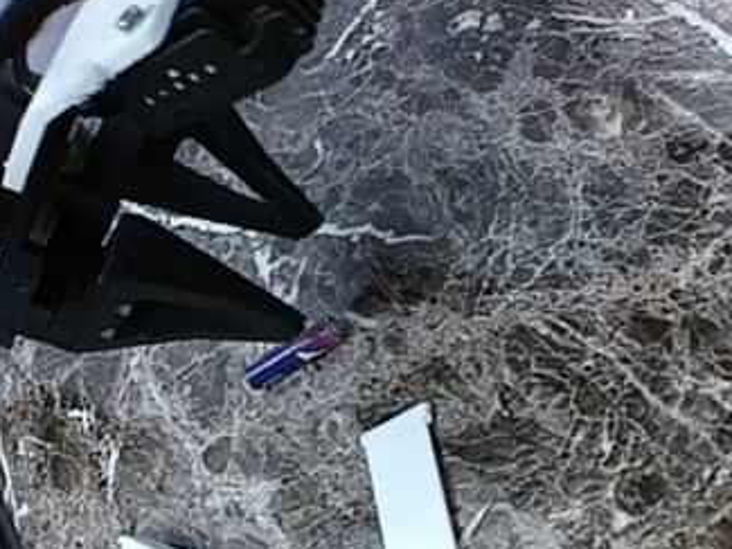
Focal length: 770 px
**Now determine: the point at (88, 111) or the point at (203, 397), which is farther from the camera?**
The point at (203, 397)

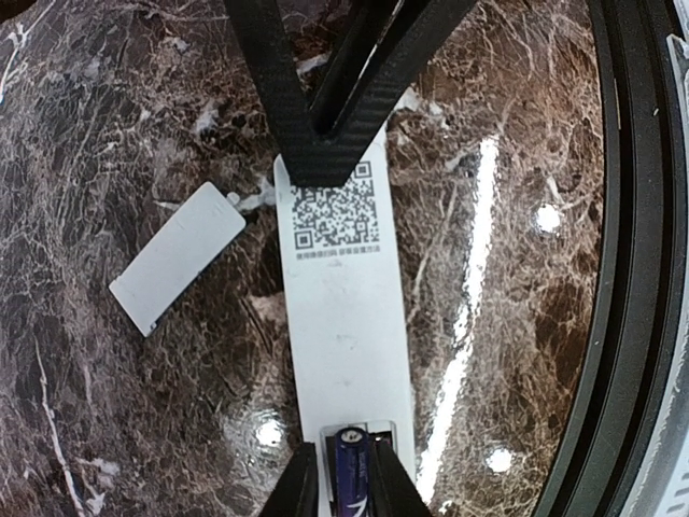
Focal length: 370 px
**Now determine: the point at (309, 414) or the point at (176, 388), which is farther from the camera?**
The point at (176, 388)

